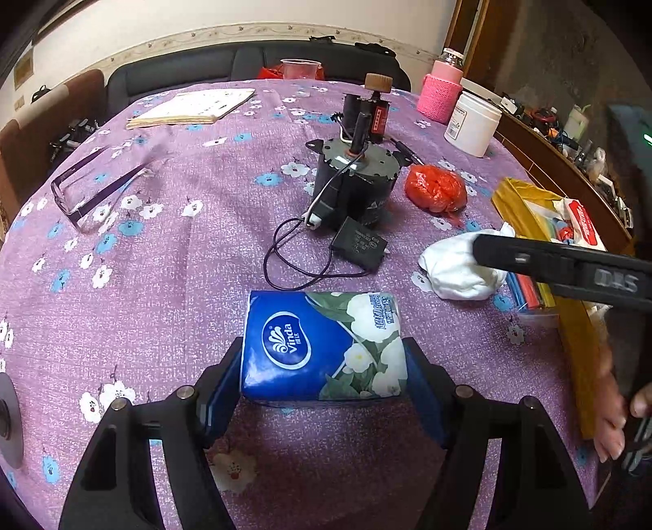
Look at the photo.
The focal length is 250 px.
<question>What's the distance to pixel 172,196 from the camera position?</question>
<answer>The camera is 7.1 inches from pixel 172,196.</answer>
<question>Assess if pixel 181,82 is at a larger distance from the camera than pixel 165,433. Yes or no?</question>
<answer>yes</answer>
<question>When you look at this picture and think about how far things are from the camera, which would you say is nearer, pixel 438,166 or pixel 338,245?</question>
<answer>Should be pixel 338,245.</answer>
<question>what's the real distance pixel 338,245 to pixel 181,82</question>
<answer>Roughly 58.0 inches.</answer>
